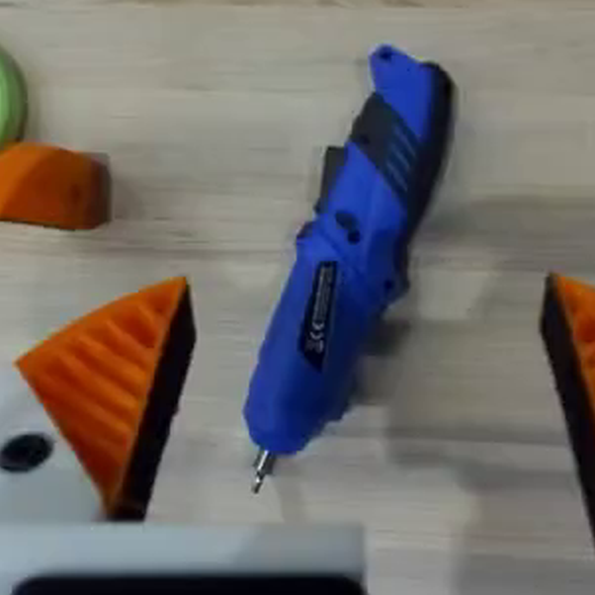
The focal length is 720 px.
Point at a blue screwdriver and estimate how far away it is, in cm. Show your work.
Pixel: (380, 172)
Endpoints: (290, 453), (418, 62)
Span in the image = √((418 − 290)² + (453 − 62)²) = 411 px
Real span ≈ 19.5 cm
Distance from the camera = focal length × real span / span in the image = 720 × 19.5 / 411 = 34.2 cm
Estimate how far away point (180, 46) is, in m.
0.39
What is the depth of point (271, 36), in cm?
38.2
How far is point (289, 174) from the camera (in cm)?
38.0
